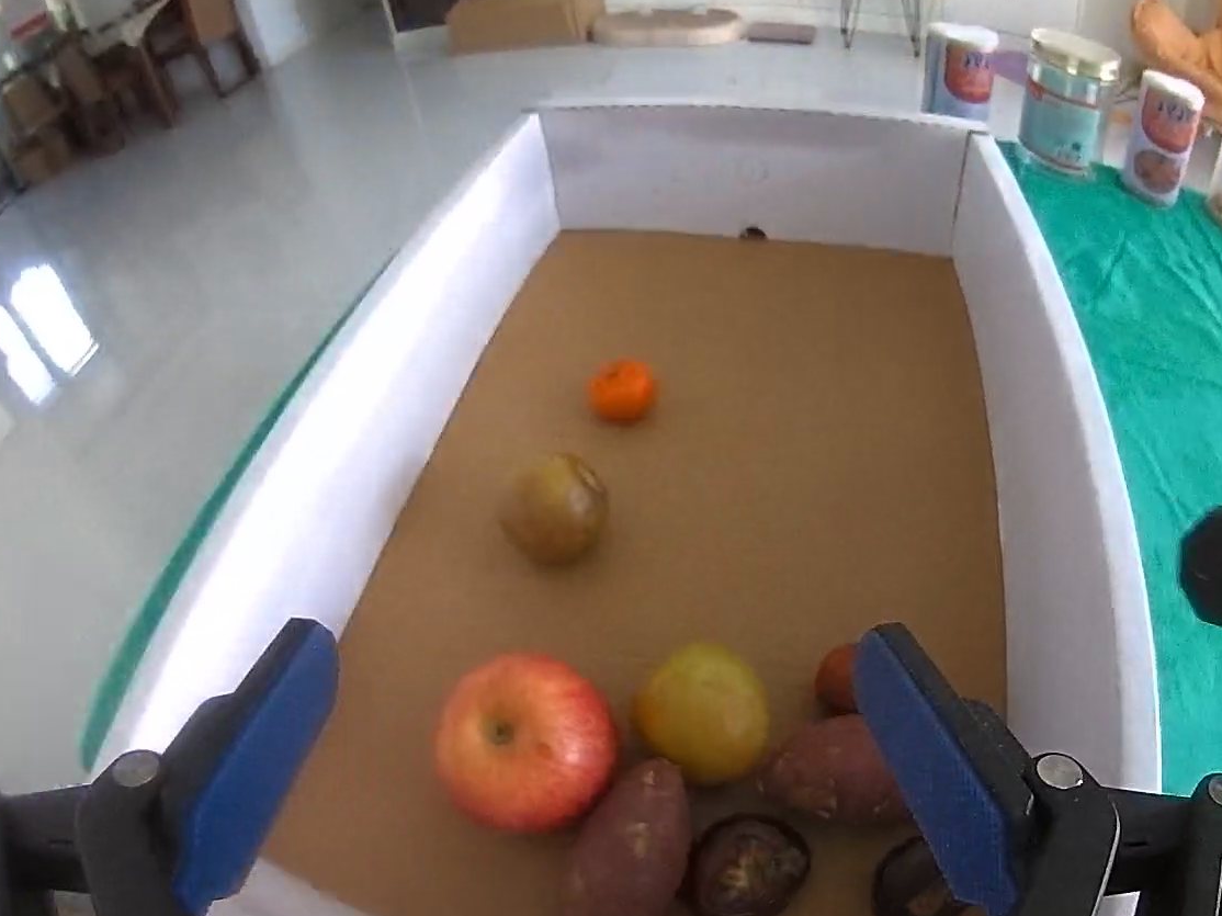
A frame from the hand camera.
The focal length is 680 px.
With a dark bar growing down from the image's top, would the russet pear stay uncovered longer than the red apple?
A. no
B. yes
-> A
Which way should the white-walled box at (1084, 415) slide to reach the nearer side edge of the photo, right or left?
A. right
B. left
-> A
